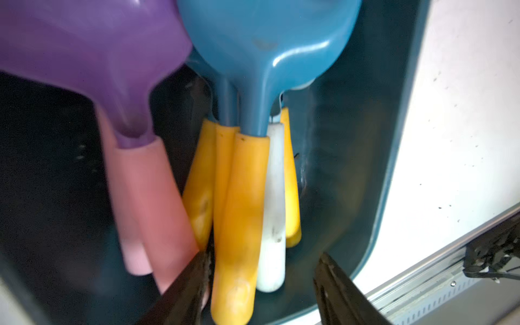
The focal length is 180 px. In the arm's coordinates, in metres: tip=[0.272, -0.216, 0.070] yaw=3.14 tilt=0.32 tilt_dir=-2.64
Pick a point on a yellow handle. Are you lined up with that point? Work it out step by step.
Yellow handle: at (241, 231)
Going straight down, the gripper lands at: (260, 262)
Offset right in the image ≈ -0.011 m
Offset up in the image ≈ 0.023 m
Image right, in the arm's axes = (cos(yaw), sin(yaw)) = (cos(3.14), sin(3.14)) = (-1.000, 0.002)
Image up, in the arm's axes = (-sin(yaw), cos(yaw)) = (-0.002, -1.000)
Move = offset right × image right + offset up × image up = -0.011 × (-1.000, 0.002) + 0.023 × (-0.002, -1.000) = (0.011, -0.023) m
Target = tip + move = (0.272, -0.216) + (0.011, -0.023) = (0.283, -0.239) m
Length of the move = √(0.011² + (-0.023)²) = 0.025 m
Lined up (within 0.02 m)? 0.025 ≥ 0.02, so no
